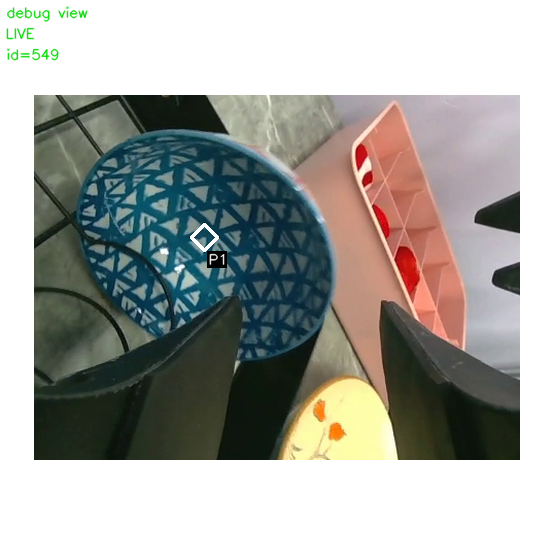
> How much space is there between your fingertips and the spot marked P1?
3.0 in
